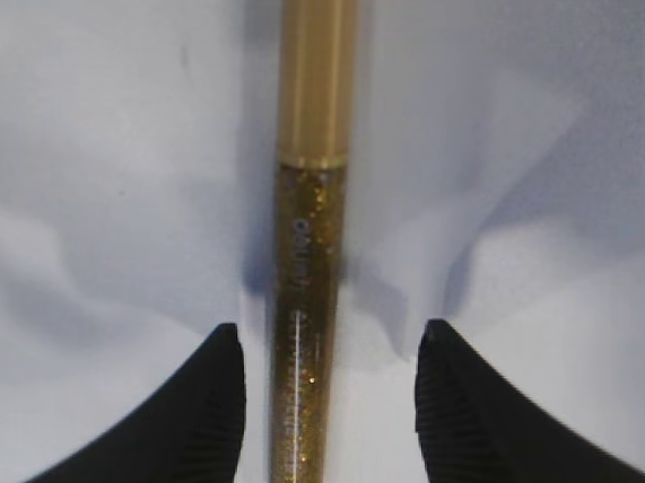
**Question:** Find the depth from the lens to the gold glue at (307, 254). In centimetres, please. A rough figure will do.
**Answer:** approximately 11 centimetres

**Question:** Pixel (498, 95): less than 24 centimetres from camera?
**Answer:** yes

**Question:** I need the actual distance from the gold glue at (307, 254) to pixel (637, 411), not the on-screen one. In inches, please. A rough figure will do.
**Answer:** approximately 4 inches

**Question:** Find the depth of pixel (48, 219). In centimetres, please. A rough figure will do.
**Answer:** approximately 13 centimetres

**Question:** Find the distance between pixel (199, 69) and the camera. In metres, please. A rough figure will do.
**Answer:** approximately 0.11 metres

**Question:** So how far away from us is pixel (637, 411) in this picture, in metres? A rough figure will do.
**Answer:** approximately 0.13 metres

